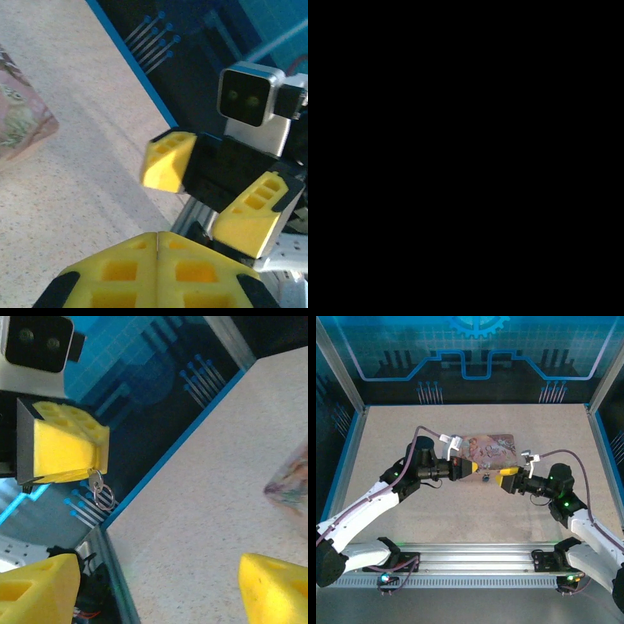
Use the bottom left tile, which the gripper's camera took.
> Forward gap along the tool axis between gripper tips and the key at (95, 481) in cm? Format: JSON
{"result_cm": 6.7}
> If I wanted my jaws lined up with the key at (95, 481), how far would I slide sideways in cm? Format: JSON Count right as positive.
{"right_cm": -3.8}
